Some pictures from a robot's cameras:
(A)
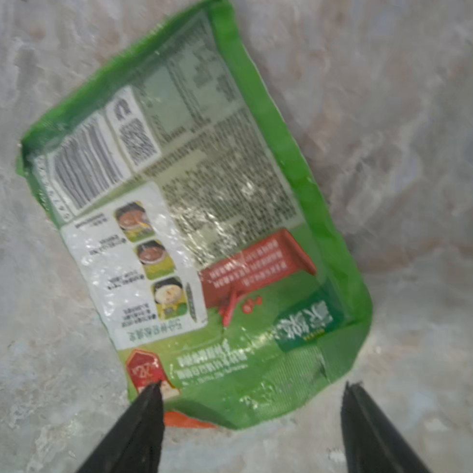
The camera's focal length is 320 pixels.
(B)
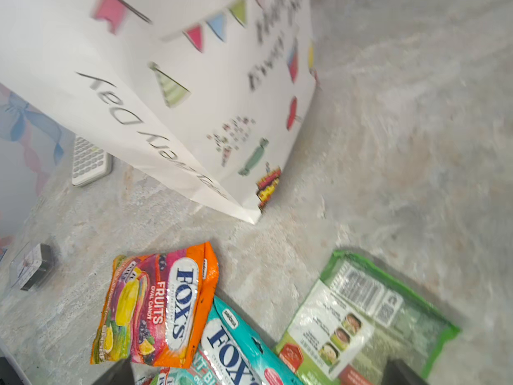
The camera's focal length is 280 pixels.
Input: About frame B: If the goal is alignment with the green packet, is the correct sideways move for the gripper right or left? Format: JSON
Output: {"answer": "right"}
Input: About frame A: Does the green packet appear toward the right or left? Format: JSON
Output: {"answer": "left"}
